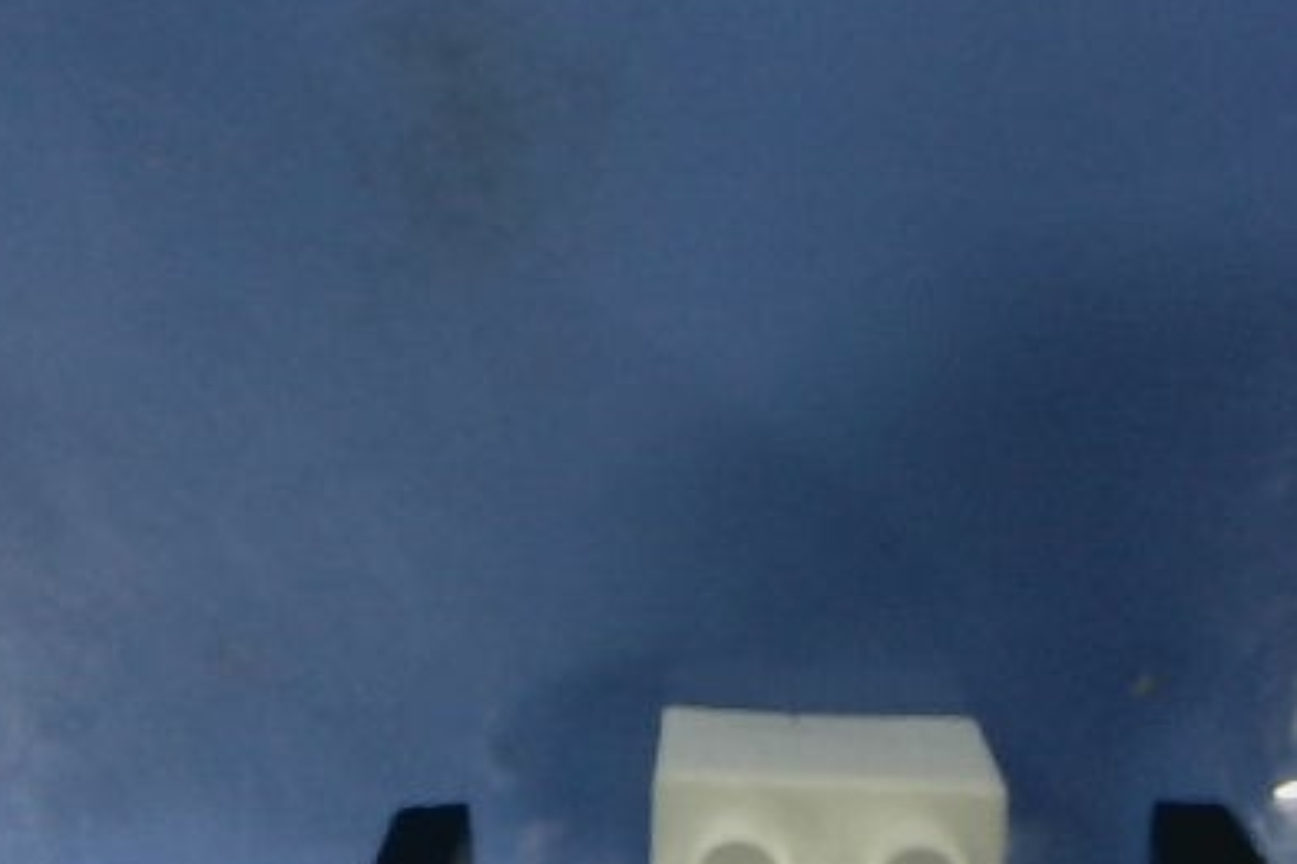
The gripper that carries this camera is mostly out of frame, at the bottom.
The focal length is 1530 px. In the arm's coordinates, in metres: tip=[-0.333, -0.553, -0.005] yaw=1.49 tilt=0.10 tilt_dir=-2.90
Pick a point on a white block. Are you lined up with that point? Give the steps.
White block: at (822, 849)
Where the gripper would land: (822, 861)
Gap right in the image: about 0.000 m
Gap up in the image: about 0.009 m
Image right, in the arm's axes = (cos(yaw), sin(yaw)) = (cos(1.49), sin(1.49)) = (0.081, 0.997)
Image up, in the arm's axes = (-sin(yaw), cos(yaw)) = (-0.997, 0.081)
Move = gap right * image right + gap up * image up = 0.000 * (0.081, 0.997) + 0.009 * (-0.997, 0.081) = (-0.009, 0.001) m
Goal = tip + move = (-0.333, -0.553) + (-0.009, 0.001) = (-0.342, -0.552) m
Distance to move = sqrt((-0.009)^2 + 0.001^2) = 0.009 m
Lined up (within 0.02 m)? 0.009 < 0.02, so yes
